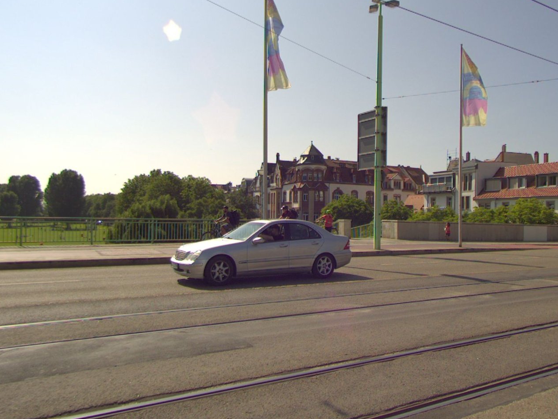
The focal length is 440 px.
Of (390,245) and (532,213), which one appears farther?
(532,213)

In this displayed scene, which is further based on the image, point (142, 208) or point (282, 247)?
point (142, 208)

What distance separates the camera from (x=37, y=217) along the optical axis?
17100 millimetres

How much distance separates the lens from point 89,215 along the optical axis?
1795 centimetres

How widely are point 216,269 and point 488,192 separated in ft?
178

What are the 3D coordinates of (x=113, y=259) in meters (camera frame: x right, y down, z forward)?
(-5.02, 1.45, 13.39)

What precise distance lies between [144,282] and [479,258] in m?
12.0

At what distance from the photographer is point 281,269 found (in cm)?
1022

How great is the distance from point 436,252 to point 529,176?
41.6 metres

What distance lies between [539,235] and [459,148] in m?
14.1

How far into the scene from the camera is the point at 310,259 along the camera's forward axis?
10475 mm

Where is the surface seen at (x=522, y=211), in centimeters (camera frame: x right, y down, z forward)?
(2094, 18, 3682)

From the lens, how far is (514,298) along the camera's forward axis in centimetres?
734

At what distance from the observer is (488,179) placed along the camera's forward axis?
187ft

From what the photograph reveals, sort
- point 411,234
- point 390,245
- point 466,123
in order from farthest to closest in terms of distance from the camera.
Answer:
point 411,234 → point 466,123 → point 390,245

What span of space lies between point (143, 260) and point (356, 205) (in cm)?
5382

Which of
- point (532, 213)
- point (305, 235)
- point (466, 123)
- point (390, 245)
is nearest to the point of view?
point (305, 235)

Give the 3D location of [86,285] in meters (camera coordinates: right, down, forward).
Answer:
(-3.85, 1.45, 8.89)

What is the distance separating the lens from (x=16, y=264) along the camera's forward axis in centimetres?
1218

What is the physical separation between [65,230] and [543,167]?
2111 inches

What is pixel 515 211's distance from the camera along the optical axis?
126ft

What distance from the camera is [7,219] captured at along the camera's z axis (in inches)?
654

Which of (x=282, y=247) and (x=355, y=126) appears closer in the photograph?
(x=282, y=247)
